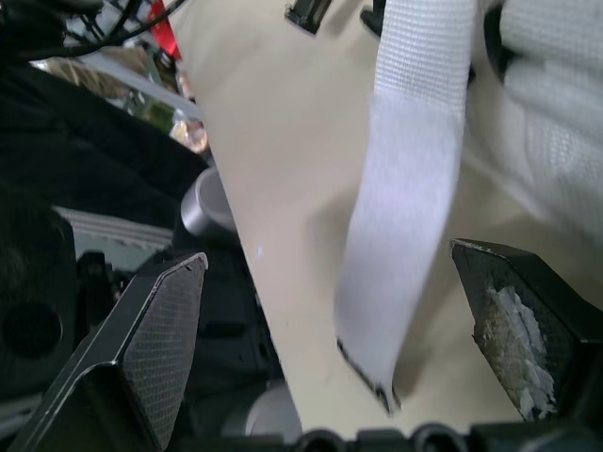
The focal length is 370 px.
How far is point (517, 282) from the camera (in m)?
0.07
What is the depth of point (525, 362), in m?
0.07
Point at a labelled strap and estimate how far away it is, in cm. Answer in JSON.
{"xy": [417, 108], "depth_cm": 9.0}
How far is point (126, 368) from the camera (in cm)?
6.0
